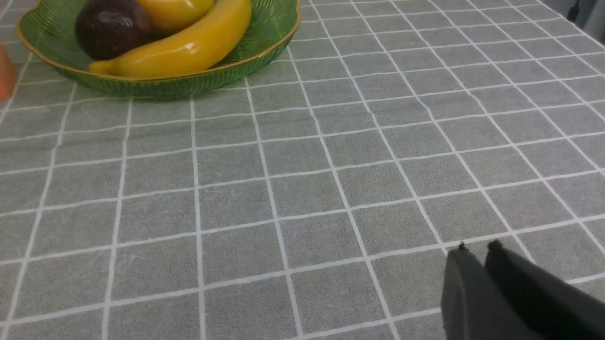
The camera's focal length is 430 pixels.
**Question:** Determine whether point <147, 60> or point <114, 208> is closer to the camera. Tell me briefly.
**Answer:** That would be point <114, 208>.

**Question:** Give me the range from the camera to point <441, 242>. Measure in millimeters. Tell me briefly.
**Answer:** The depth is 266 mm.

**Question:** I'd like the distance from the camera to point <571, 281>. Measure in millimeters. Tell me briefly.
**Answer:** It's about 248 mm away.

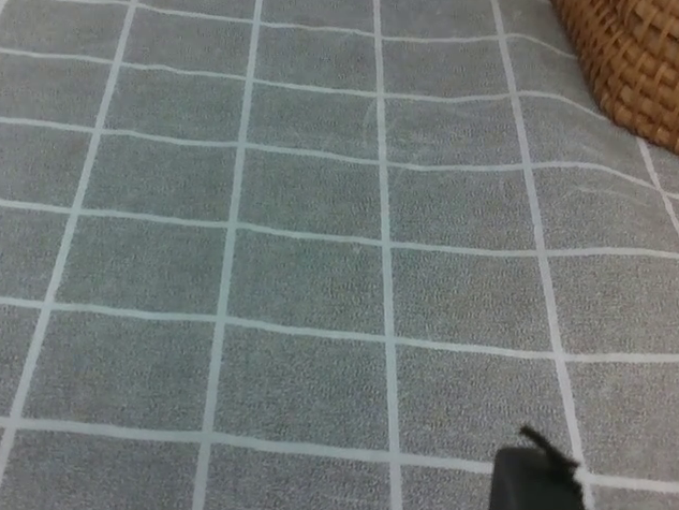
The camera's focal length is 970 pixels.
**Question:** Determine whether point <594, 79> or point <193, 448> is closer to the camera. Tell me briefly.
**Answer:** That would be point <193, 448>.

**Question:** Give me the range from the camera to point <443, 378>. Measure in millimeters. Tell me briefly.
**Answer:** The depth is 254 mm.

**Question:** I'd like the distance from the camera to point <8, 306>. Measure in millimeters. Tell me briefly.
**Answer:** It's about 245 mm away.

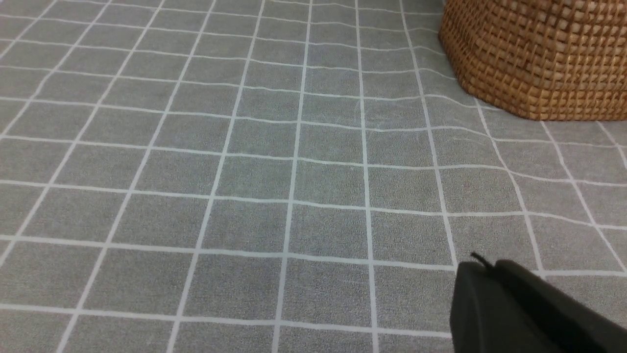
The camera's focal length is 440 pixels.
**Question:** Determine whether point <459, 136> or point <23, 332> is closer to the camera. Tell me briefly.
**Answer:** That would be point <23, 332>.

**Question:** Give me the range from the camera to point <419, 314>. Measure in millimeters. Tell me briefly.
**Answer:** The depth is 215 mm.

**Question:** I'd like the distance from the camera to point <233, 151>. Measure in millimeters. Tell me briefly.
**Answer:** It's about 284 mm away.

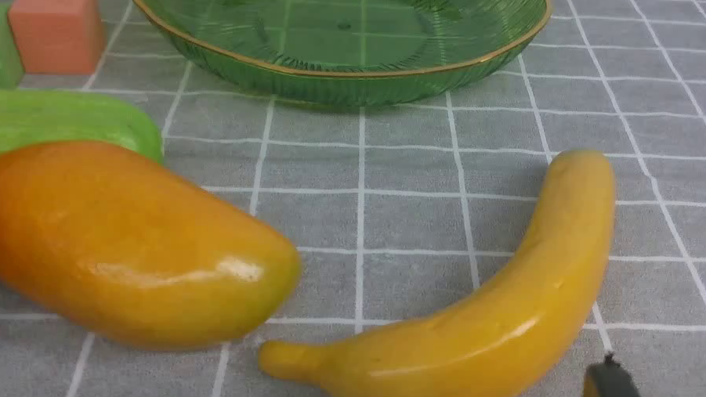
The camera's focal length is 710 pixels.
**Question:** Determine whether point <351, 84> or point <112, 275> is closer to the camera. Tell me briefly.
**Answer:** That would be point <112, 275>.

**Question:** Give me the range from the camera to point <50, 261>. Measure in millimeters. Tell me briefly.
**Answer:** The depth is 234 mm.

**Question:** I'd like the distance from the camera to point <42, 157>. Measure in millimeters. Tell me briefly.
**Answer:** It's about 257 mm away.

